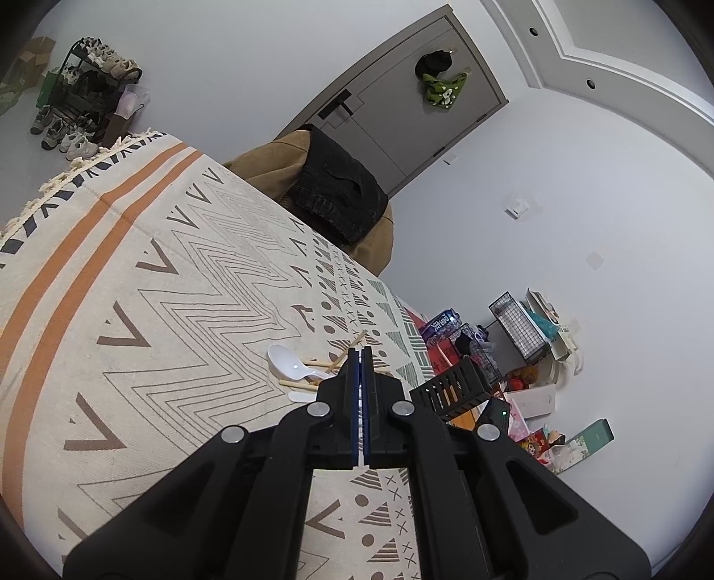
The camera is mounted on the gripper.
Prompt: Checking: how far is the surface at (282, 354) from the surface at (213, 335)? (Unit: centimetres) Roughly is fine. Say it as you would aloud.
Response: eight centimetres

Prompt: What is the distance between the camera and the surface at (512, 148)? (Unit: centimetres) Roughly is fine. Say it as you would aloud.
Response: one hundred thirty-three centimetres

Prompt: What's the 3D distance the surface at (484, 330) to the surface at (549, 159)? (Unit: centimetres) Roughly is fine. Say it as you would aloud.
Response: one hundred four centimetres

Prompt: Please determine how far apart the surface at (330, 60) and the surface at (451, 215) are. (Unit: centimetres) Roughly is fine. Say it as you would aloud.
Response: one hundred sixteen centimetres

